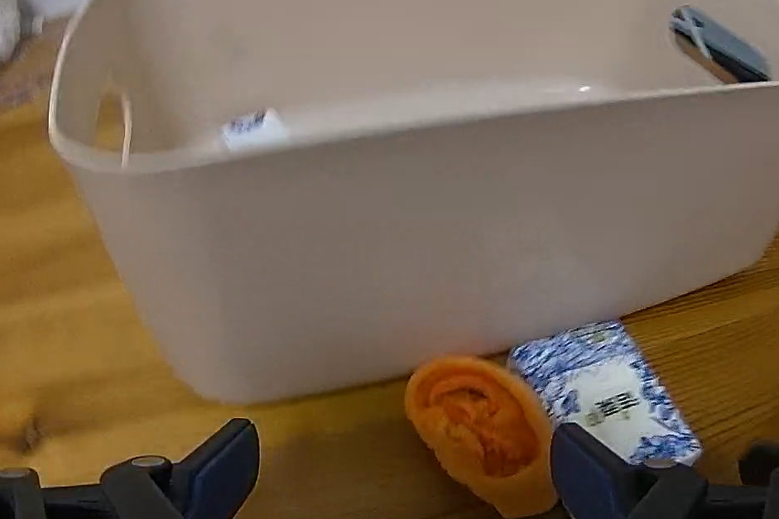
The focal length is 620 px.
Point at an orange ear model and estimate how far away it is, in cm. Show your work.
Location: (479, 434)
Edge pixels: (436, 359), (546, 512)
Span in the image = sqrt((546 - 436)^2 + (512 - 359)^2) = 188 px
Physical span ≈ 6.3 cm
Distance from the camera = focal length * physical span / span in the image = 620 * 6.3 / 188 = 20.8 cm
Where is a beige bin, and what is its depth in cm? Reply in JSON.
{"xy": [448, 141], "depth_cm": 13.7}
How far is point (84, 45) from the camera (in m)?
0.191
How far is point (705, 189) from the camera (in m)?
0.187
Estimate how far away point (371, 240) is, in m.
0.156
